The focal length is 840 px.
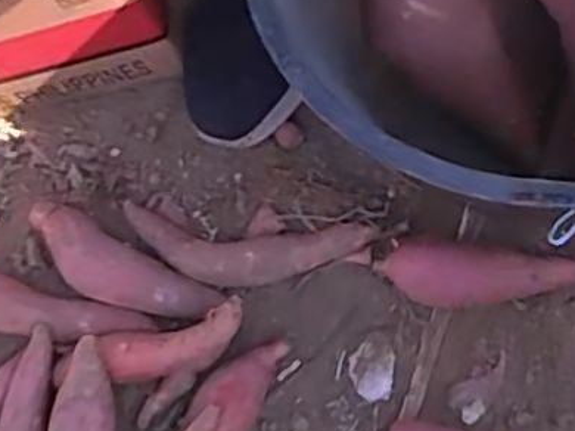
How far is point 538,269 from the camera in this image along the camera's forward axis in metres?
0.493

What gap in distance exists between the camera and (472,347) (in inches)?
20.16

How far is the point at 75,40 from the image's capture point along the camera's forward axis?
1.758ft

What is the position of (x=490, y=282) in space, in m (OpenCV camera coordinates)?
(0.121, 0.040, 0.493)

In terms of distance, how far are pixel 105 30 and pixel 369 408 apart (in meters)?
0.286

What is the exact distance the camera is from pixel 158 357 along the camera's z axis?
504 mm

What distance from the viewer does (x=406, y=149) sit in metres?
0.380

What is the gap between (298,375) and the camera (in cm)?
52.5

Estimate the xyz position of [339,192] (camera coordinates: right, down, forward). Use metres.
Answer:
(0.035, -0.015, 0.553)

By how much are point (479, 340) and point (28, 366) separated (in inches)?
10.93

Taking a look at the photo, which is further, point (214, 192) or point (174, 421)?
point (214, 192)

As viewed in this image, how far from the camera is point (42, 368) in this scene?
1.693ft

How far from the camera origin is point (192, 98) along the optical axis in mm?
573

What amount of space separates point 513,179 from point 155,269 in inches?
9.99

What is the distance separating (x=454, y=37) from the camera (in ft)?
1.624

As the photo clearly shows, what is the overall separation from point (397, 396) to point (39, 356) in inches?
8.70

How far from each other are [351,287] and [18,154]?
0.809 ft

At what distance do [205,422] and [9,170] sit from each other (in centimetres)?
23.4

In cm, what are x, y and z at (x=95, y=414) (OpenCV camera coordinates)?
(-11.0, 11.4, 47.9)
